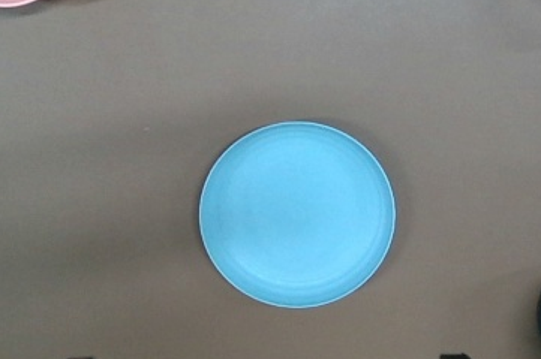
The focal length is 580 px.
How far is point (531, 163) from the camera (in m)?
0.610
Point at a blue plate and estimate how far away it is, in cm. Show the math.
Pixel: (297, 214)
Opposite edges: (198, 215), (396, 215)
Size in pixels = 396 - 198 = 198 px
True size: about 20.7 cm
Depth = focal length * true size / size in pixels = 580 * 20.7 / 198 = 60.6 cm
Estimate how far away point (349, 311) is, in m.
0.645
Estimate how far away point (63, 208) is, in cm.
61.6
